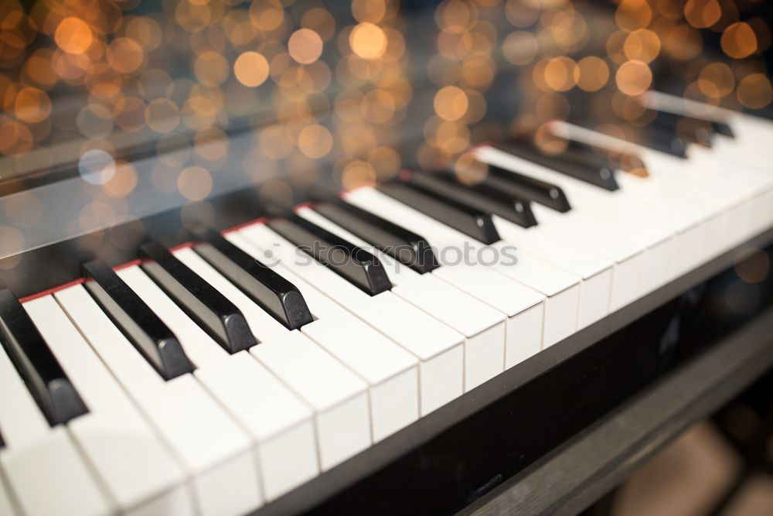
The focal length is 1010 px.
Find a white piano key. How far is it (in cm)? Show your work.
Pixel: (471, 286)
Endpoints: (301, 207), (540, 344)
Size in pixels = sqrt((540 - 301)^2 + (344 - 207)^2) = 275 px
Physical size ≈ 12.5 cm
Distance from the camera = focal length * physical size / size in pixels = 1010 * 12.5 / 275 = 45.9 cm
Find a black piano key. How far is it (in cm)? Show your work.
Pixel: (381, 234)
Endpoints: (314, 203), (438, 265)
Size in pixels = sqrt((438 - 314)^2 + (265 - 203)^2) = 139 px
Physical size ≈ 6.9 cm
Distance from the camera = focal length * physical size / size in pixels = 1010 * 6.9 / 139 = 50.1 cm
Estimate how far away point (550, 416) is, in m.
0.489
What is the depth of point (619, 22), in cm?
68.1
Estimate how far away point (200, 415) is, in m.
0.396
